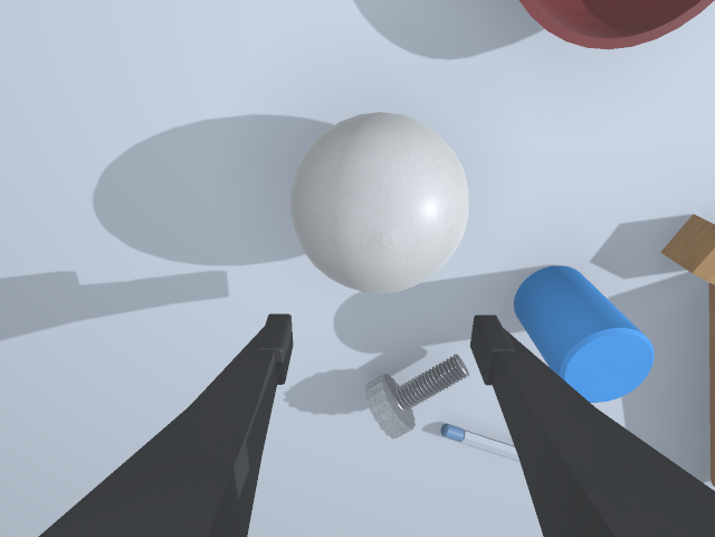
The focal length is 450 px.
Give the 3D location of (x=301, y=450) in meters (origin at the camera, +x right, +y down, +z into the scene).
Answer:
(-0.031, 0.100, 0.250)

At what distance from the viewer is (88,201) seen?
0.182 meters

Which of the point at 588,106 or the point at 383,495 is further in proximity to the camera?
the point at 383,495

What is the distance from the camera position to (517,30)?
16.0 cm

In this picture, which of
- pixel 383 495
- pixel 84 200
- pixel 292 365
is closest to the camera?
pixel 84 200

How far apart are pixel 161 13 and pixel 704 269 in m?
0.227

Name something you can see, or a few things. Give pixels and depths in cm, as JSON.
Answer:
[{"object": "cube", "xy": [694, 248], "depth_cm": 18.8}, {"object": "pencil", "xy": [478, 441], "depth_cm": 24.3}, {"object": "ball", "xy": [379, 203], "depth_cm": 12.6}, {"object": "cylinder", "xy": [582, 333], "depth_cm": 16.2}, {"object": "bolt", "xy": [415, 392], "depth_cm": 21.1}]

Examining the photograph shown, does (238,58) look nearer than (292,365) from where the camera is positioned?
Yes

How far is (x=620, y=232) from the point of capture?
19.8 centimetres

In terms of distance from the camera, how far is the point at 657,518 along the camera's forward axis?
2.89 inches

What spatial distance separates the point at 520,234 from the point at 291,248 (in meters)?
0.099

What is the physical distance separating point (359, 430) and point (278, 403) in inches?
1.83

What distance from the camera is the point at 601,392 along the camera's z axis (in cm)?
17.0

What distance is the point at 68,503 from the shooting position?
10.33 inches

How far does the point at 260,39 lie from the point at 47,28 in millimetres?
72

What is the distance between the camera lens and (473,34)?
0.160 m

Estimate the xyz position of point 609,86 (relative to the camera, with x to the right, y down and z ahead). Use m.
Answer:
(0.095, -0.068, 0.170)

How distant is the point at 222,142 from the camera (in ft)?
0.570
